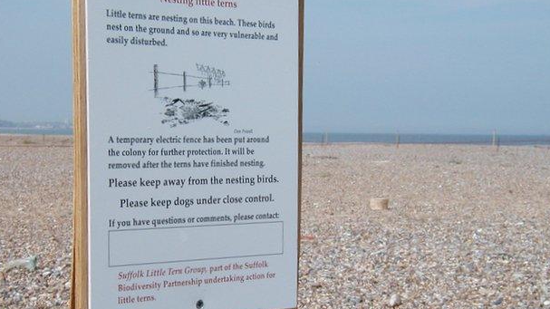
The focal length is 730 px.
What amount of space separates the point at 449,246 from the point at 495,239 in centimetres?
87

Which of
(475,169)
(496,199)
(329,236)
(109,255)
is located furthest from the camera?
(475,169)

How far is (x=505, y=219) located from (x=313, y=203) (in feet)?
12.1

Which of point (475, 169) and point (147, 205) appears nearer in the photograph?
point (147, 205)

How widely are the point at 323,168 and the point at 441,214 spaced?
1037 cm

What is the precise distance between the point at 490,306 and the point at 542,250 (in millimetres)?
2522

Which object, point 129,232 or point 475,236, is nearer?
point 129,232

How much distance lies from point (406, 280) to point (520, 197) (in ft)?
31.2

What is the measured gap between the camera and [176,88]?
3228mm

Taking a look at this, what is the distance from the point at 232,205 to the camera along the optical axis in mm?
3379

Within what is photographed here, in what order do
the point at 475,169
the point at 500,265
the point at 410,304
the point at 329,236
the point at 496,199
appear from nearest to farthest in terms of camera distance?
the point at 410,304, the point at 500,265, the point at 329,236, the point at 496,199, the point at 475,169

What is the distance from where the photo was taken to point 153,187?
10.5ft

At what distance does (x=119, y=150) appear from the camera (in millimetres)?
3136

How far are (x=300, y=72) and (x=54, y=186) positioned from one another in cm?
1432

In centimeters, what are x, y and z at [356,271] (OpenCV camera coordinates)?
(81, 116, 724)

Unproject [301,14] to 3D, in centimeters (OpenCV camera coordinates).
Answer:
(13, -67, 351)

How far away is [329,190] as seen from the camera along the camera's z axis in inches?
634

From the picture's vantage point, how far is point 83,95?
3.08 meters

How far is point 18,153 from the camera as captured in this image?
3188 centimetres

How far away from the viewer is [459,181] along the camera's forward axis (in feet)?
61.3

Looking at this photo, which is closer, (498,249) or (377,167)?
(498,249)

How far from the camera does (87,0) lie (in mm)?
3077

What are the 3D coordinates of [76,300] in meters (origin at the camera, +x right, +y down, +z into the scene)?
(-0.89, 0.65, 3.27)
